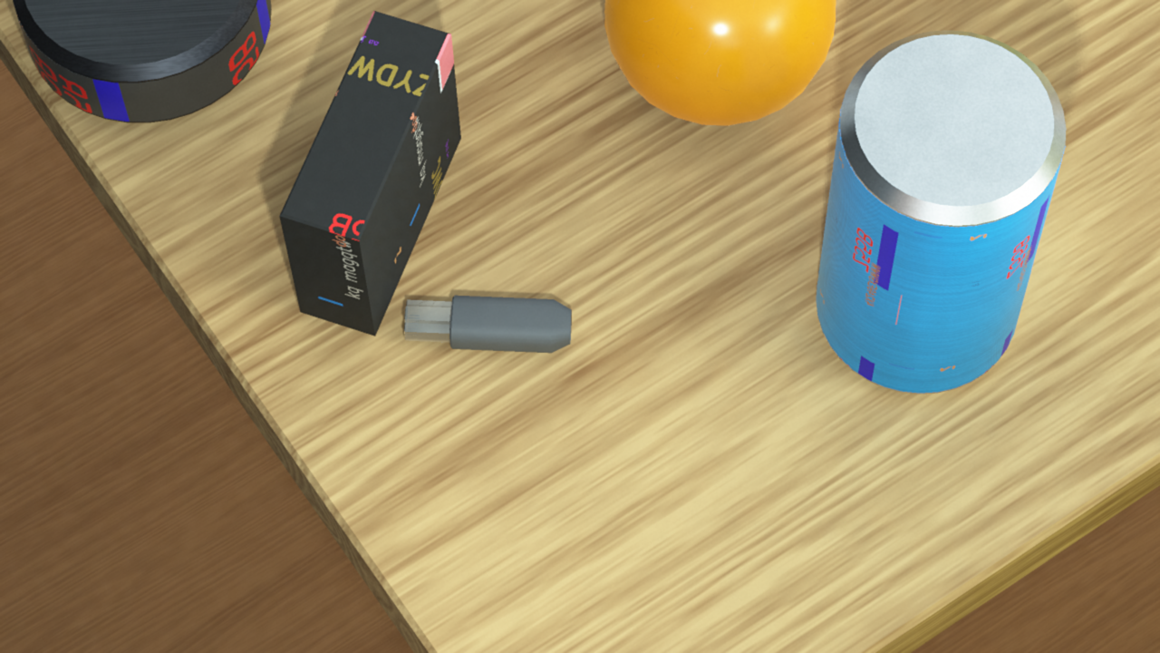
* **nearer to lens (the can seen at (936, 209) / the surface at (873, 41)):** can seen at (936, 209)
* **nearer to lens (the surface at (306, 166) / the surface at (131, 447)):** surface at (306, 166)
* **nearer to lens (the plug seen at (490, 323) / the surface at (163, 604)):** plug seen at (490, 323)
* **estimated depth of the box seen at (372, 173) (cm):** 90.2
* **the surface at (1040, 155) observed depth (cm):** 84.0
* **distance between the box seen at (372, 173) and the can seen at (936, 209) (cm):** 18.1
